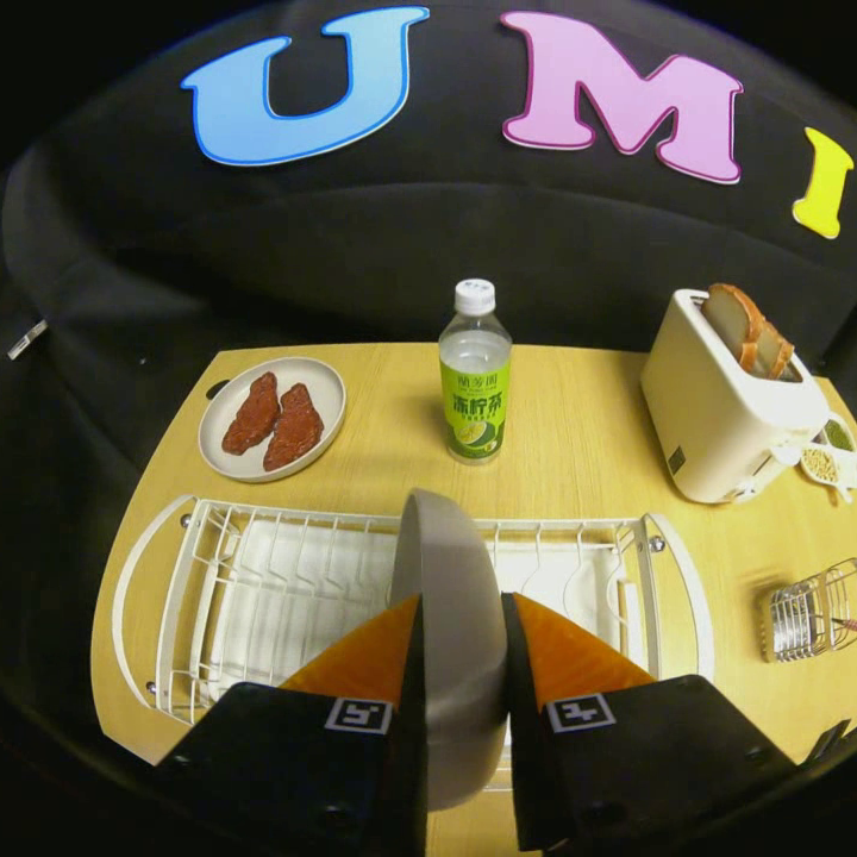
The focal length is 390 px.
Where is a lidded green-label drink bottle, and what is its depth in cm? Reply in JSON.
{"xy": [474, 371], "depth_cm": 30.6}
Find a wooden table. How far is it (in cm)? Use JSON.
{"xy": [579, 440], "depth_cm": 44.1}
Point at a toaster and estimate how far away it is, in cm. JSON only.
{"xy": [725, 412], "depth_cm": 28.7}
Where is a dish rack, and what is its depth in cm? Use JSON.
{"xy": [221, 582], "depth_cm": 30.7}
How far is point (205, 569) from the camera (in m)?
0.314
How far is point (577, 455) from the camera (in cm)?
42.8
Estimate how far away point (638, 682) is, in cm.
7.3
